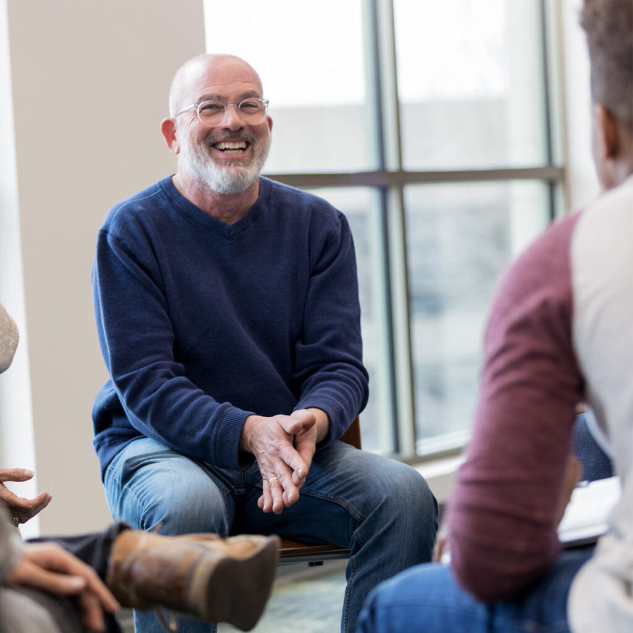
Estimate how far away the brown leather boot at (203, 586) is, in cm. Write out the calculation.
Opposite edges: (110, 552), (273, 585)
True size: about 20.2 cm
Size in the image = sqrt((273 - 110)^2 + (585 - 552)^2) = 166 px
Focal length: about 1690 px
Depth = focal length * true size / size in the image = 1690 * 20.2 / 166 = 205.7 cm
